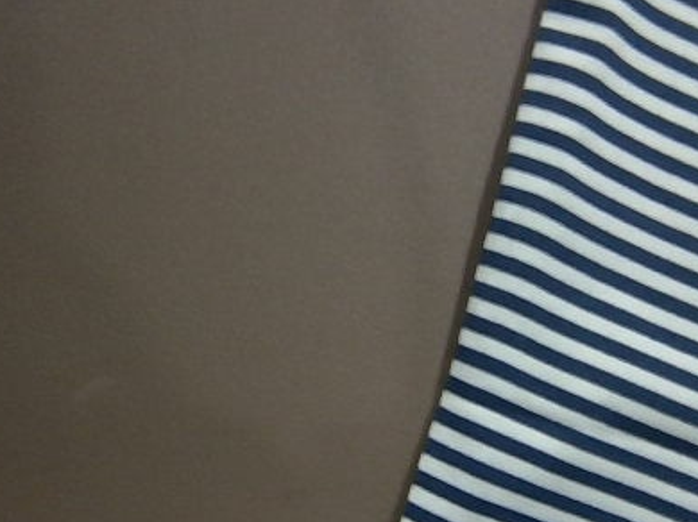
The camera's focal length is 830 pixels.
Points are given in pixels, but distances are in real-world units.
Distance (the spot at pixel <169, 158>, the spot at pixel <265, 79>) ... 0.024 m
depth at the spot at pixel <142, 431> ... 0.160 m
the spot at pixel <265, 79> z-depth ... 0.163 m
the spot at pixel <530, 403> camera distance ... 0.165 m
